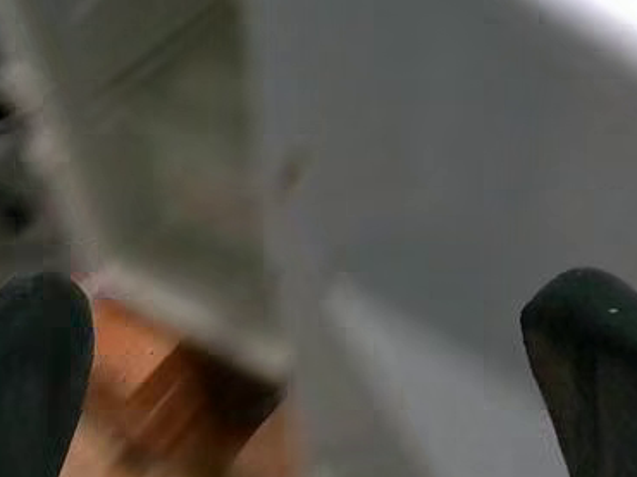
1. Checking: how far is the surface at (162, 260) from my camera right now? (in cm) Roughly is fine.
Roughly 86 cm
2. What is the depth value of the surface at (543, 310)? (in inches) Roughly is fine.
Roughly 4 in
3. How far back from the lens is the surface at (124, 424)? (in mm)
Roughly 821 mm
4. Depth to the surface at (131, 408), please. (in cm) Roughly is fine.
Roughly 79 cm
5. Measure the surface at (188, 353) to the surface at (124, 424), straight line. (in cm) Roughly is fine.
Roughly 11 cm
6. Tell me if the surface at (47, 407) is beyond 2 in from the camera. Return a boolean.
True
